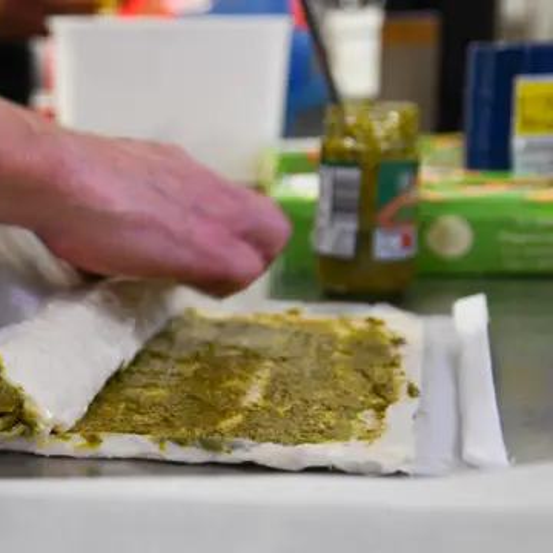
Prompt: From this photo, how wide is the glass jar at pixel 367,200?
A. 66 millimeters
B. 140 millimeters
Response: A. 66 millimeters

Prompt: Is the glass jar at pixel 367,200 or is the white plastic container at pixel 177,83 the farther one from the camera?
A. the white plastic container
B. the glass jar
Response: A. the white plastic container

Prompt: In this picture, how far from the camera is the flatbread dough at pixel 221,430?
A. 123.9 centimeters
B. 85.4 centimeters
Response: B. 85.4 centimeters

